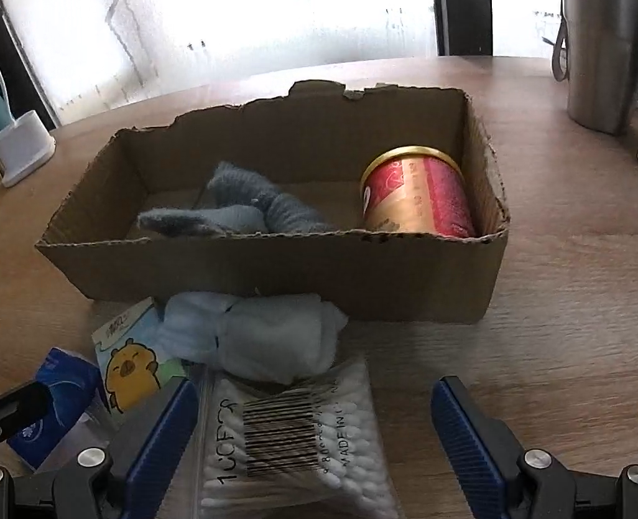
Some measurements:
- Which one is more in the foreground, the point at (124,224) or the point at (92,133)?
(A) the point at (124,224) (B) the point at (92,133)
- (A) the point at (124,224)
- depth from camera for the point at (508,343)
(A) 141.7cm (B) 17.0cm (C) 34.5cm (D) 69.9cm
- (B) 17.0cm
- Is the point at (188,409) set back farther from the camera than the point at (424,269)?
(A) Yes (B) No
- (B) No
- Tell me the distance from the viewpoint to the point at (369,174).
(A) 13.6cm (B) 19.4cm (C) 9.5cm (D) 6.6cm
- (B) 19.4cm
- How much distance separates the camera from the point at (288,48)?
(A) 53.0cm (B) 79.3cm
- (A) 53.0cm
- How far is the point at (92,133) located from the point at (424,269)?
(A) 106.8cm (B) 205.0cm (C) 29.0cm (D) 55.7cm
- (D) 55.7cm
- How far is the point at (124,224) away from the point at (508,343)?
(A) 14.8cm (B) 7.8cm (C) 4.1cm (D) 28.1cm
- (D) 28.1cm
